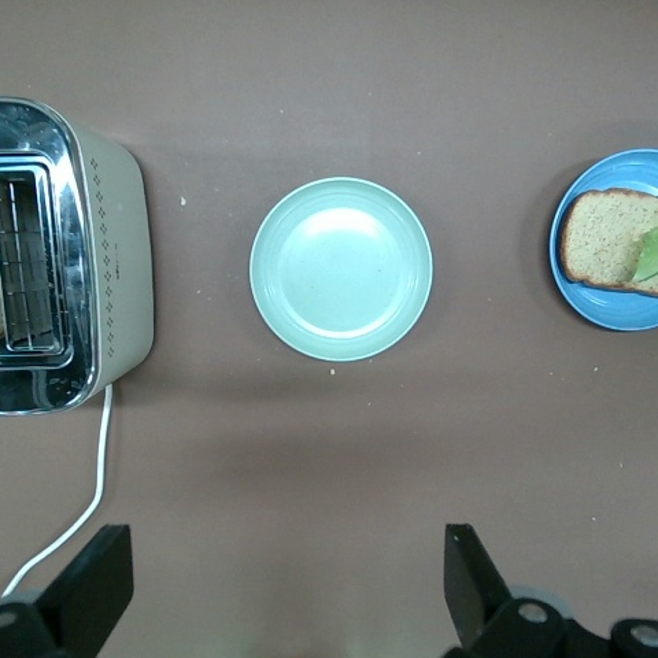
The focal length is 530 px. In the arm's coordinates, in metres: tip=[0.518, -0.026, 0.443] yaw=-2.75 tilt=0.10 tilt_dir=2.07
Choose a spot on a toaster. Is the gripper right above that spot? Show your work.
Toaster: at (55, 195)
Spot straight below the gripper: (310, 317)
Gap right in the image ~ -0.188 m
Gap up in the image ~ 0.126 m
Image right, in the arm's axes = (cos(yaw), sin(yaw)) = (cos(-2.75), sin(-2.75)) = (-0.924, -0.382)
Image up, in the arm's axes = (-sin(yaw), cos(yaw)) = (0.382, -0.924)
Move = gap right * image right + gap up * image up = -0.188 * (-0.924, -0.382) + 0.126 * (0.382, -0.924) = (0.222, -0.045) m
New position = tip + move = (0.518, -0.026) + (0.222, -0.045) = (0.740, -0.071) m
Distance to move = sqrt(0.222**2 + (-0.045)**2) = 0.227 m
Lined up (within 0.02 m)? 0.227 >= 0.02, so no
